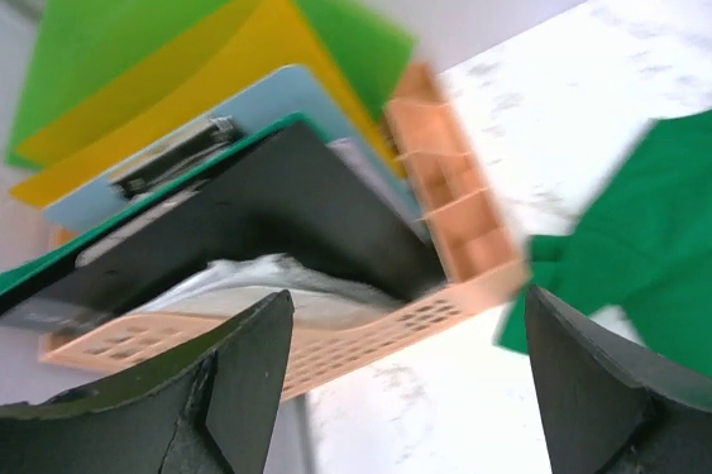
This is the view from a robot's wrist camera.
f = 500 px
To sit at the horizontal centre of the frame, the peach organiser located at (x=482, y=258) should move left.
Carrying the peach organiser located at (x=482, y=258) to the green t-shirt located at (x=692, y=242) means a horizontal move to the right in the frame.
